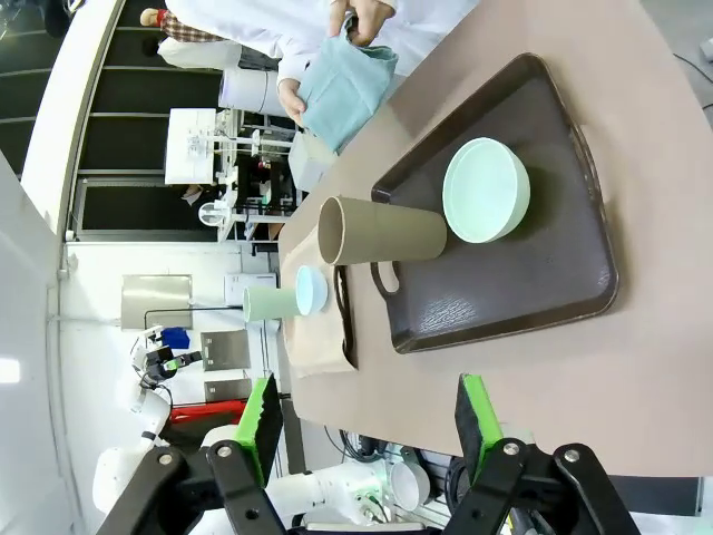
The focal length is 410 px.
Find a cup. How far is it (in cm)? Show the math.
Pixel: (358, 231)
Edge pixels: (382, 204), (382, 261)
Size in the image = 261 − 204 = 57 px
True size ≈ 7.3 cm
Depth = focal length × true size / size in the image = 410 × 7.3 / 57 = 52.5 cm
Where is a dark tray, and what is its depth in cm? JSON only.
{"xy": [546, 275], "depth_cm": 42.1}
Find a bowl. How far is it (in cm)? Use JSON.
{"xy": [486, 184], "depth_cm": 44.5}
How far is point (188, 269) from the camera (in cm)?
392.9
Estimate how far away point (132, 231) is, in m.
3.746
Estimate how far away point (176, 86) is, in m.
3.923
